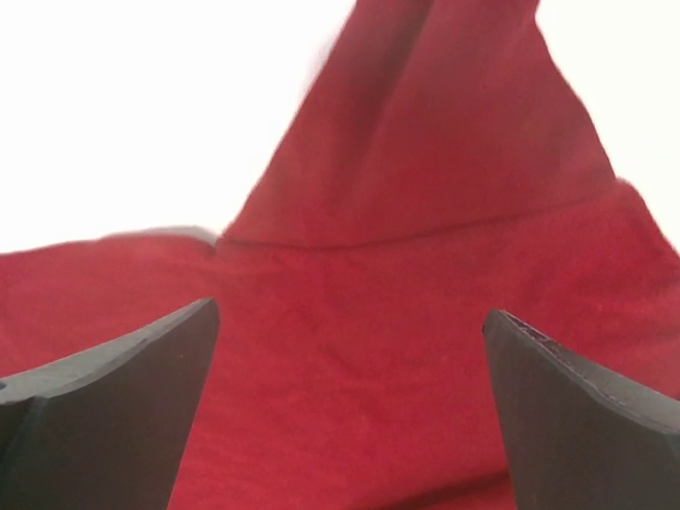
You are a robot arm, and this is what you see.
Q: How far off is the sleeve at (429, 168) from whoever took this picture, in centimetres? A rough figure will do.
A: 23 cm.
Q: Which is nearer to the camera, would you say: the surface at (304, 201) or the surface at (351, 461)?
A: The surface at (304, 201).
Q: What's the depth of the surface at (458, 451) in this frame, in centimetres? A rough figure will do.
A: 28 cm.
